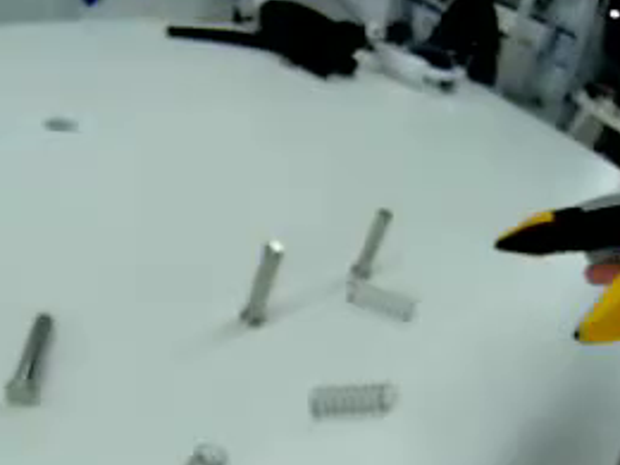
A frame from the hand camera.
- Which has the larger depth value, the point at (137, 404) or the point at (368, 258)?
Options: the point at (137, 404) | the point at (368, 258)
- the point at (368, 258)
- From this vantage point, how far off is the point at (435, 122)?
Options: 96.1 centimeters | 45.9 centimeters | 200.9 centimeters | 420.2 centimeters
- 96.1 centimeters
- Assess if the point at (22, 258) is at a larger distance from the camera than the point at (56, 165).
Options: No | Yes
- No
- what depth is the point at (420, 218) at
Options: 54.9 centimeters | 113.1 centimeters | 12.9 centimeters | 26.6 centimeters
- 54.9 centimeters
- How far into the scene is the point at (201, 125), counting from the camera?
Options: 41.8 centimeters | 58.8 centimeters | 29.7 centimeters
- 58.8 centimeters
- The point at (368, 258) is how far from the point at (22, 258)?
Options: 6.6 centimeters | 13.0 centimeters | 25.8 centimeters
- 25.8 centimeters
